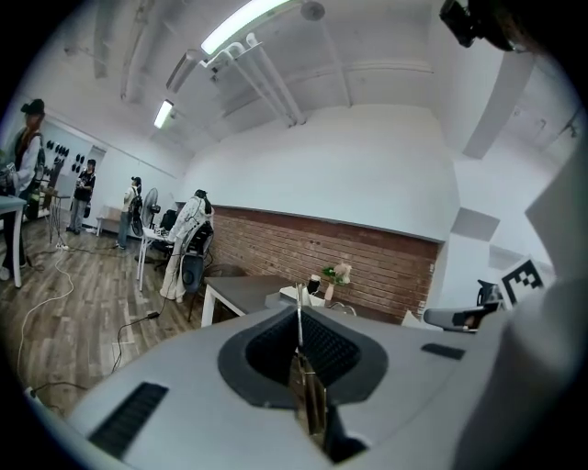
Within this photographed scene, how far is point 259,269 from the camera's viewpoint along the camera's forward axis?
1.559 metres

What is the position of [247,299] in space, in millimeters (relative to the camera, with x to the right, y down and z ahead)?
(-262, 352, 685)

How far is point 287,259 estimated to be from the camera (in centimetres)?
143.5

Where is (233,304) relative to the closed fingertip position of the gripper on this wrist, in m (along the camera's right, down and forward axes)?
(-0.313, 0.288, 0.493)

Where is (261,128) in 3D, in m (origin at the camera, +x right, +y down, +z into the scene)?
(-0.611, -1.866, 2.048)

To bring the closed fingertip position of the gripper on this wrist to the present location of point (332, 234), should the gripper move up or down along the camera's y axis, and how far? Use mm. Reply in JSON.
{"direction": "up", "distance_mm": 56}

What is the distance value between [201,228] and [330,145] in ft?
5.508

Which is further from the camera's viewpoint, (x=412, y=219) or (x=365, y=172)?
(x=365, y=172)

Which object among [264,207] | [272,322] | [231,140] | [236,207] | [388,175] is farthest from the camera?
[231,140]

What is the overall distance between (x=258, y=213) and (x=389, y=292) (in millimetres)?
1665

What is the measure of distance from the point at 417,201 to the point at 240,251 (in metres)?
1.988

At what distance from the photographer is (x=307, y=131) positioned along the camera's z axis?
5.089 ft

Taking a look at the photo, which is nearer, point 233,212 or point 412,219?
point 412,219

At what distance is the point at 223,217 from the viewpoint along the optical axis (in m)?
2.107

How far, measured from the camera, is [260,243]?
5.367 feet

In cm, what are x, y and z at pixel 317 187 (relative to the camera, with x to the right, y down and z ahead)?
(20.9, -46.4, 131.0)

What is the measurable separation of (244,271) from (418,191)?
1953 mm

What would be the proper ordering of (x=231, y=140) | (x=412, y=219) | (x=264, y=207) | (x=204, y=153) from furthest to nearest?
(x=204, y=153) → (x=231, y=140) → (x=264, y=207) → (x=412, y=219)

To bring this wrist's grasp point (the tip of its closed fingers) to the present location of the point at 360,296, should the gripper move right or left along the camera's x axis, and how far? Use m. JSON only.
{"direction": "right", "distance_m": 0.538}

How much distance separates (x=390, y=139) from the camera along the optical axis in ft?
3.484

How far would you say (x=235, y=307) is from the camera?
59.3cm

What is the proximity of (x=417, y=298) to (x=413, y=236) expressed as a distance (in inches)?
20.09

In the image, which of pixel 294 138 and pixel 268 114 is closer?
pixel 294 138

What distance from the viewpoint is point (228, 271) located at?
150.6cm

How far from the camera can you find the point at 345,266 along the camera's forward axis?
102.4 centimetres

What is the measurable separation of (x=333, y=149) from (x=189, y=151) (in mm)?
4486

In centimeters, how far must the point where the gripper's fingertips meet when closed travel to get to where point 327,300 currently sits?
104.4
